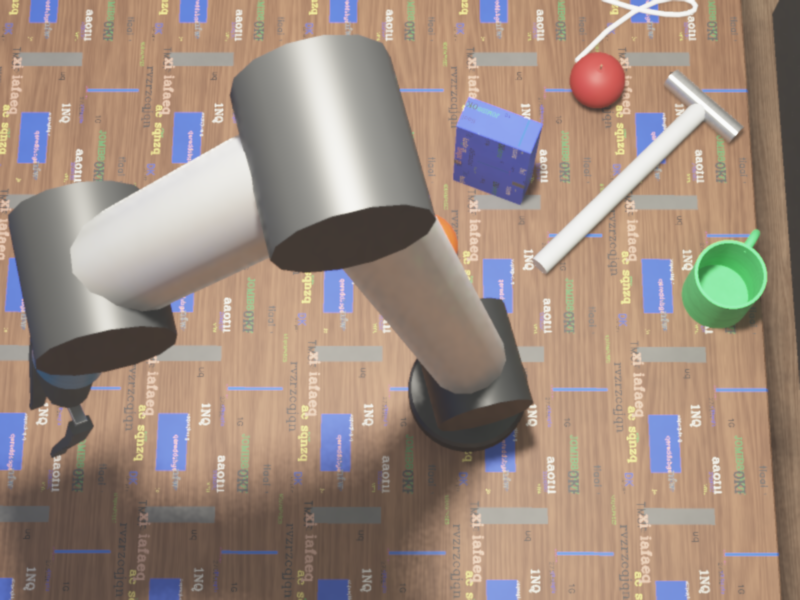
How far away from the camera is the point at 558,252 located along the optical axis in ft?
5.726

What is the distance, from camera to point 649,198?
178.9 centimetres

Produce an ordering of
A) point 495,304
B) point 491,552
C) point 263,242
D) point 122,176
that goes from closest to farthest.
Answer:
point 263,242, point 495,304, point 491,552, point 122,176

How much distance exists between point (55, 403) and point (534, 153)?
67.6 centimetres

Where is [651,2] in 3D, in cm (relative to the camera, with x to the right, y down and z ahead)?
(32.1, -38.0, 185.7)

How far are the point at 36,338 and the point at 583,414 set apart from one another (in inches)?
32.30

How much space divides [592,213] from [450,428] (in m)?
0.347

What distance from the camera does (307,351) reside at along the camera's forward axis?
1.739 m

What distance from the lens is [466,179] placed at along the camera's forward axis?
1777mm

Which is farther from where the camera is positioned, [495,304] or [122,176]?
[122,176]

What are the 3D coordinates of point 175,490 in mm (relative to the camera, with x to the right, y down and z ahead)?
(-261, 222, 1694)

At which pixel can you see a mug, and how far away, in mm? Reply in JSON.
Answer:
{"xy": [724, 283], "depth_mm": 1753}

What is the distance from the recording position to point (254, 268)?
1.769 m

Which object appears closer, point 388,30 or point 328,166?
point 328,166

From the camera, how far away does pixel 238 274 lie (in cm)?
176.7

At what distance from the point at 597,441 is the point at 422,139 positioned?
1.420 feet

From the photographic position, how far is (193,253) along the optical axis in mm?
974

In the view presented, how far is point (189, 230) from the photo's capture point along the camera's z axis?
3.160ft
